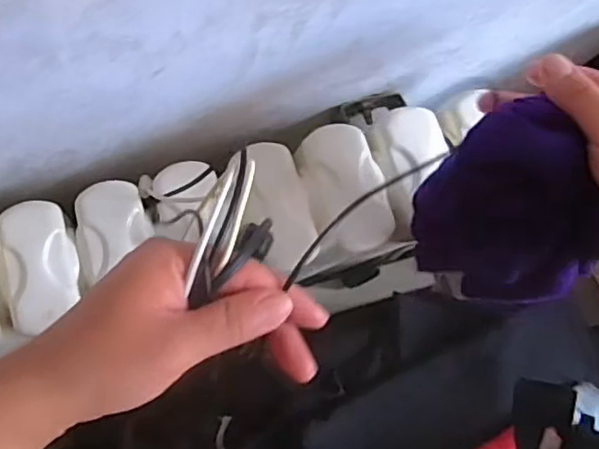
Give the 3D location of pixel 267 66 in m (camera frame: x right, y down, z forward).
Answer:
(-0.022, -0.102, 0.387)

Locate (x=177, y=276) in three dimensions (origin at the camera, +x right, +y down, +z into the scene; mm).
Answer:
(-57, 23, 273)

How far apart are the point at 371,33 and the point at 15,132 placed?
0.232 m

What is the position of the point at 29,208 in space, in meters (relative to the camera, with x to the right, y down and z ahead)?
(-0.191, -0.011, 0.403)

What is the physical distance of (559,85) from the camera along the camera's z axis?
367 mm

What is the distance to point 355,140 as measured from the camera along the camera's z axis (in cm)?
46.9

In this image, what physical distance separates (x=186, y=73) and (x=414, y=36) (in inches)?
6.55

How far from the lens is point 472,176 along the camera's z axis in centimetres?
40.1

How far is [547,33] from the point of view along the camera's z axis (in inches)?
19.68

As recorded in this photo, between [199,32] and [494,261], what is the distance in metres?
0.238

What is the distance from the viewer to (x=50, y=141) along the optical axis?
0.387 m

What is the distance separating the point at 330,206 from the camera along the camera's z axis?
0.463 m

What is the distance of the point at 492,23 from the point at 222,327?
0.308 metres

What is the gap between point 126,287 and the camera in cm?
26.4

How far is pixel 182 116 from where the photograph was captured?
41.9 centimetres

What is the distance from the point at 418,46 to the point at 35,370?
33.9cm

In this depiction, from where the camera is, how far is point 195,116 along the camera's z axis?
1.400 ft
